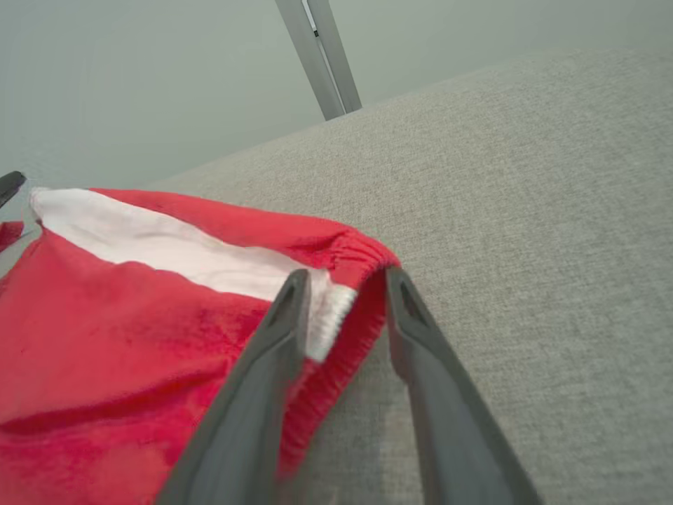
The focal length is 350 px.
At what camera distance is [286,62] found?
1.890ft

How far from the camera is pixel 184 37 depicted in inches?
21.80

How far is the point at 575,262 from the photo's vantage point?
12.8cm

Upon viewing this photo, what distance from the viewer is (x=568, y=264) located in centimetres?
12.8

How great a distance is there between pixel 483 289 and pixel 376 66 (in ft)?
1.84

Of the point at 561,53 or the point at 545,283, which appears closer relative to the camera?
the point at 545,283

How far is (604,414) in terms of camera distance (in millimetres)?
95

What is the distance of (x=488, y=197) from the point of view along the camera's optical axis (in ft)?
0.54

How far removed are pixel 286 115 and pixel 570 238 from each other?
591 millimetres

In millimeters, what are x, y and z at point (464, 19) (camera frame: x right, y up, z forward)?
(199, 363, 529)

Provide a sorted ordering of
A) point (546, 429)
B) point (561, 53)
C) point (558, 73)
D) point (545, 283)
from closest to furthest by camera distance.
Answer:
point (546, 429), point (545, 283), point (558, 73), point (561, 53)

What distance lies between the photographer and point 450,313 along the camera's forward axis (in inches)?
5.14

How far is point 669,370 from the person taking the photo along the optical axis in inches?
3.77

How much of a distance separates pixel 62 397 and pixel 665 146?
294 mm

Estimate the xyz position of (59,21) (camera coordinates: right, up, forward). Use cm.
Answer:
(-45.4, 38.0, 54.0)

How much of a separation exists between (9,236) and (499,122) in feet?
1.94

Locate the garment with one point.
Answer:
[61, 337]

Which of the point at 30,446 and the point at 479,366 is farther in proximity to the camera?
the point at 30,446
